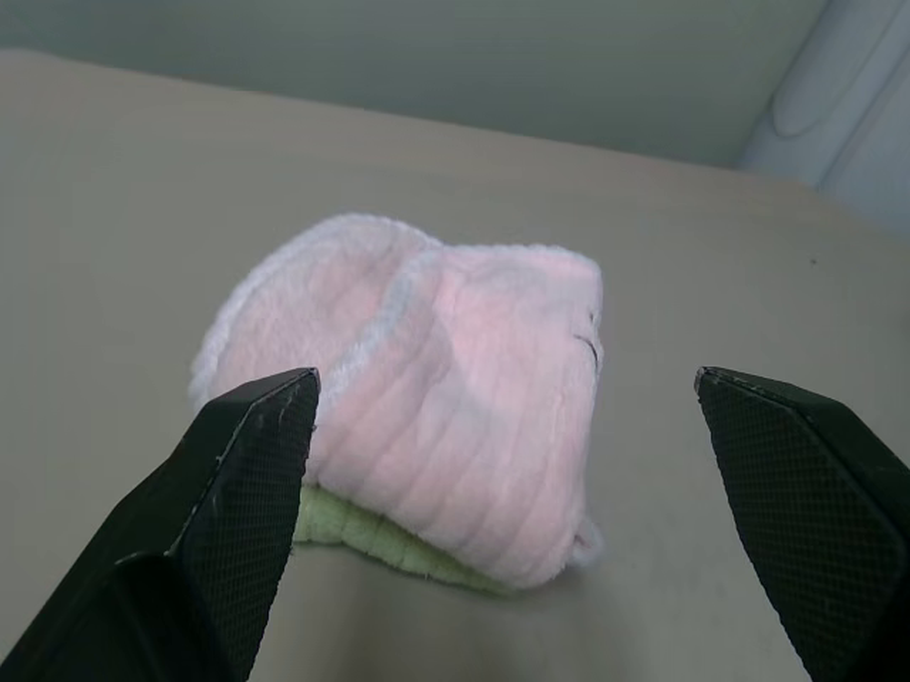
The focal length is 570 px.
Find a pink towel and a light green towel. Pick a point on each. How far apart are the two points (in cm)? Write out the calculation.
Pink towel: pixel (457, 355), depth ≈ 19.6 cm
Light green towel: pixel (330, 519), depth ≈ 20.5 cm
Difference in the image plane ≈ 7.6 cm
Depth difference = 20.5 − 19.6 = 0.9 cm
Straight-line distance = √(difference in the image plane² + depth difference²) = √(7.6² + 0.9²) = 7.7 cm
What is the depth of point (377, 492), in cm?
17.7
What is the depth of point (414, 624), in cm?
19.4
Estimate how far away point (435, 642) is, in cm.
19.1
